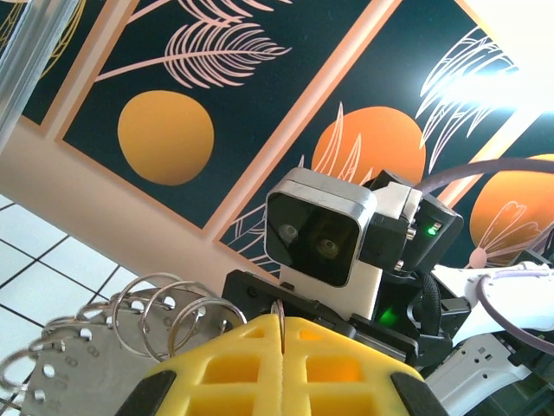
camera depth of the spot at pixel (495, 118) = 0.655 meters.
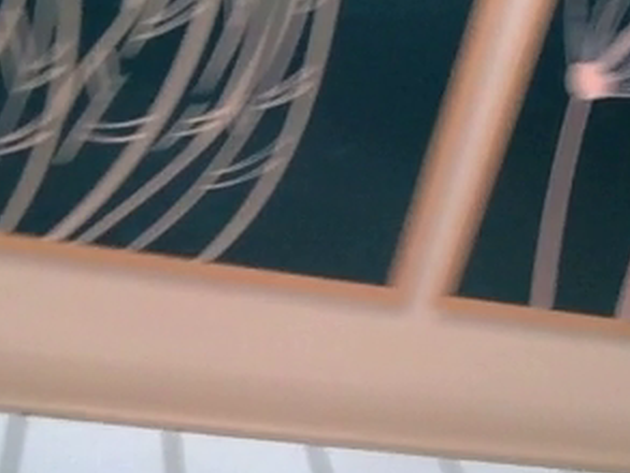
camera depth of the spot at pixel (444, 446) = 0.654 meters.
